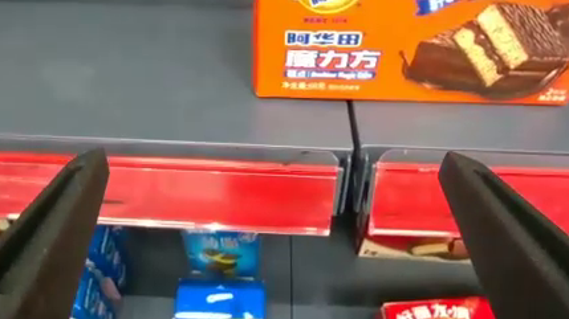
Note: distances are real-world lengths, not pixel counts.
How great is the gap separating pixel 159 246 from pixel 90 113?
1.403 feet

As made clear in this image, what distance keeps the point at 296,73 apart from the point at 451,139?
0.297ft

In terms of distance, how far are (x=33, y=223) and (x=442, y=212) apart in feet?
0.678

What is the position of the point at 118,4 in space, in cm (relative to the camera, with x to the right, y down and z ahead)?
(-12.3, -11.5, 31.5)

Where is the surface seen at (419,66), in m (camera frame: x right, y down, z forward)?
(0.072, -0.050, 0.242)

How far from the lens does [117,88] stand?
25.6 centimetres

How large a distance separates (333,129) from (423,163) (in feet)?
0.164

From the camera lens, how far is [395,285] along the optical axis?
2.066 feet

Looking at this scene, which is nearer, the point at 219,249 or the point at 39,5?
the point at 39,5

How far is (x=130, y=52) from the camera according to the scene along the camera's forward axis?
0.279m

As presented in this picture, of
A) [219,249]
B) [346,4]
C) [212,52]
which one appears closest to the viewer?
[346,4]

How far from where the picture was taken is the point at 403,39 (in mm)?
229

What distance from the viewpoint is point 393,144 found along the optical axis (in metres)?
0.237

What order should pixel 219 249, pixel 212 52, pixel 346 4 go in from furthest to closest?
1. pixel 219 249
2. pixel 212 52
3. pixel 346 4

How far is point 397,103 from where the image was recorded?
25.8cm

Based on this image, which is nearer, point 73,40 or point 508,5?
point 508,5

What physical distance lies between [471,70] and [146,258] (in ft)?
1.705

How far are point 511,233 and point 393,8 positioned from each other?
150mm

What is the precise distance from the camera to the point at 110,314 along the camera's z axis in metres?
0.533

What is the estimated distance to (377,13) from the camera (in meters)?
0.219

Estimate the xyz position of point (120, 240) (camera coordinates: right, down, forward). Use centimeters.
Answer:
(-22.9, 11.3, 58.2)

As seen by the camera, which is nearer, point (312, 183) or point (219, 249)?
point (312, 183)

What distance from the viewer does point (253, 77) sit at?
0.247m
